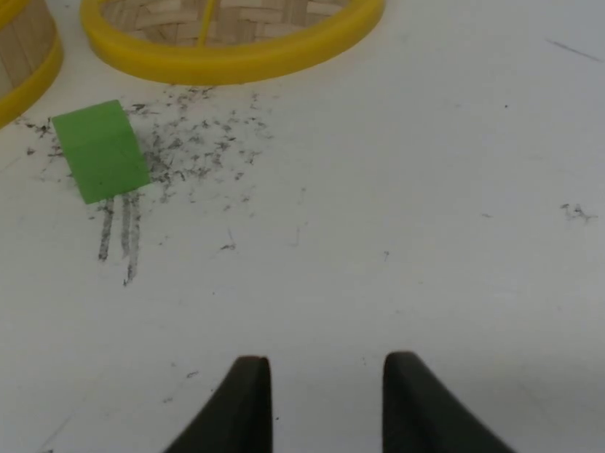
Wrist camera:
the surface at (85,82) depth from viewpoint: 44 centimeters.
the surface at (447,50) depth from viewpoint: 44 centimeters.
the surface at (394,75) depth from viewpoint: 42 centimeters.
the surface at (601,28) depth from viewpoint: 44 centimeters.
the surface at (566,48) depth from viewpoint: 43 centimeters.
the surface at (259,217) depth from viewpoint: 33 centimeters.
